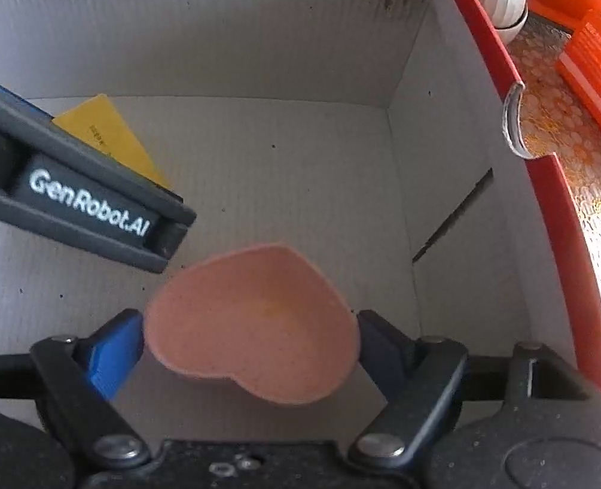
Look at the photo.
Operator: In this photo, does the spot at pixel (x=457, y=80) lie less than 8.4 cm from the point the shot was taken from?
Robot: No
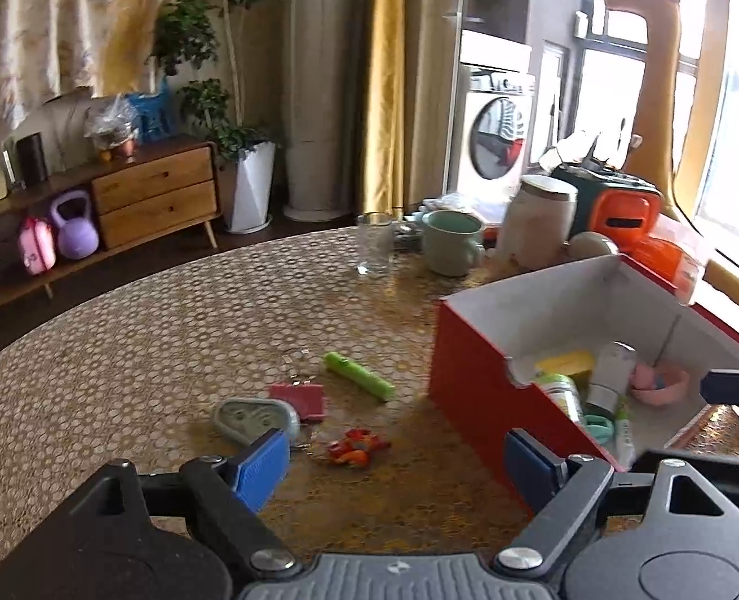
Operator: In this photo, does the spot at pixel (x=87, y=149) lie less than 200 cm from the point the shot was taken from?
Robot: Yes
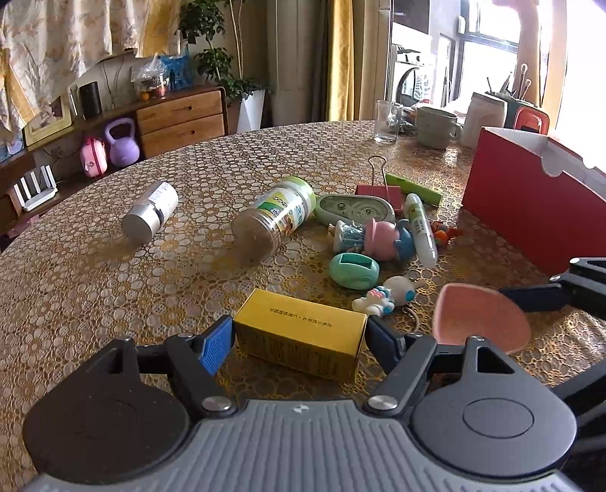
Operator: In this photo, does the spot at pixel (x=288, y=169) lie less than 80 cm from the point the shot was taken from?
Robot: Yes
